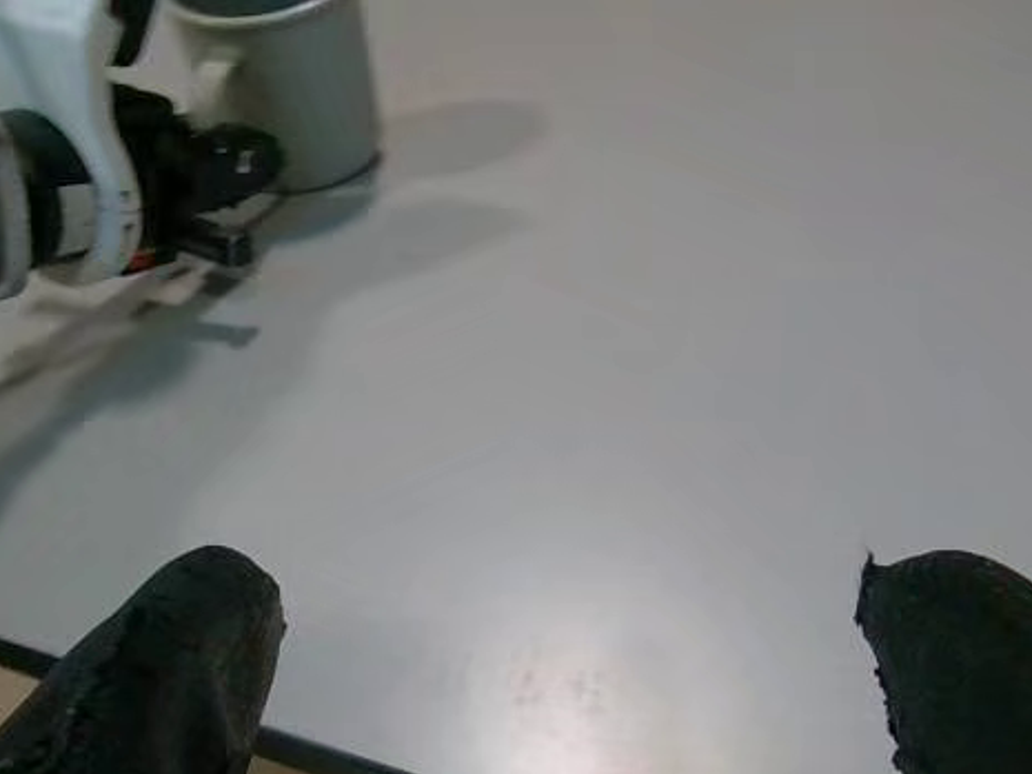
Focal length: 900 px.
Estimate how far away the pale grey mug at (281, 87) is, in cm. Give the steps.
Physical size: about 7.9 cm
Edges: (193, 100), (371, 75)
Size in the image = sqrt((371 - 193)^2 + (100 - 75)^2) = 180 px
Depth = focal length * physical size / size in the image = 900 * 7.9 / 180 = 39.5 cm
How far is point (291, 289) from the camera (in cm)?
38.0
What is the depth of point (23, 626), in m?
0.28
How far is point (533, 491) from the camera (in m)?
0.29
